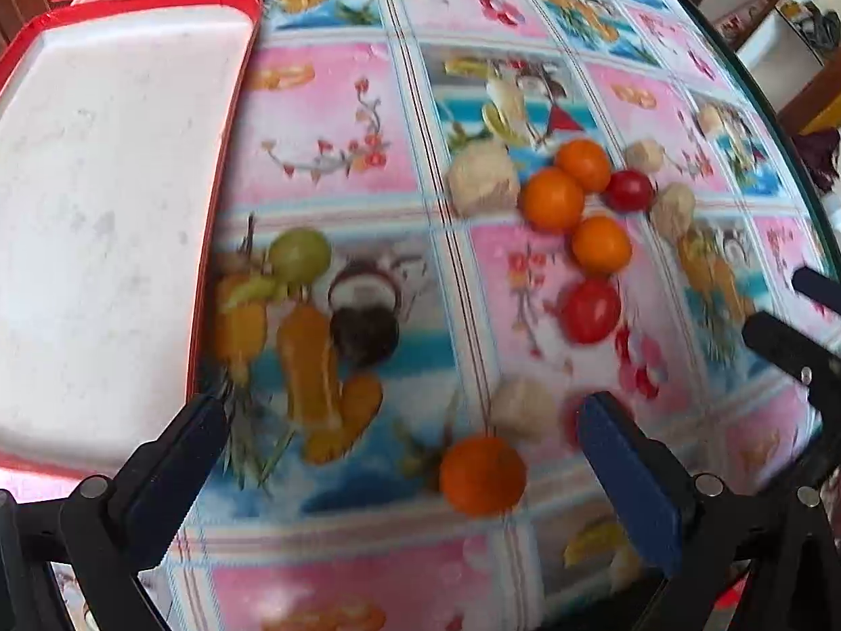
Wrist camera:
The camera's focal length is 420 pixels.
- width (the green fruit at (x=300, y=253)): 3cm
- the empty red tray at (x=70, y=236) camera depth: 16cm
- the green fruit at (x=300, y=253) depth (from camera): 17cm
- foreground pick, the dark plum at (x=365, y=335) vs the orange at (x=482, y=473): The orange
